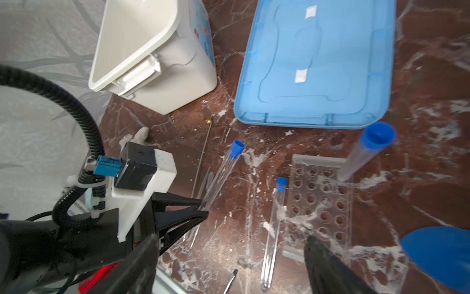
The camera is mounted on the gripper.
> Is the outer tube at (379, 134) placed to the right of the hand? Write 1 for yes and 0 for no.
1
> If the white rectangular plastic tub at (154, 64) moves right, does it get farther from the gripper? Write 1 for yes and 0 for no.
0
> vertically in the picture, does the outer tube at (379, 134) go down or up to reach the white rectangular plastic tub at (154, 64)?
up
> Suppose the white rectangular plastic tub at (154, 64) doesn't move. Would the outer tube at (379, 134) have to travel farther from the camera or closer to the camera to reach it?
farther
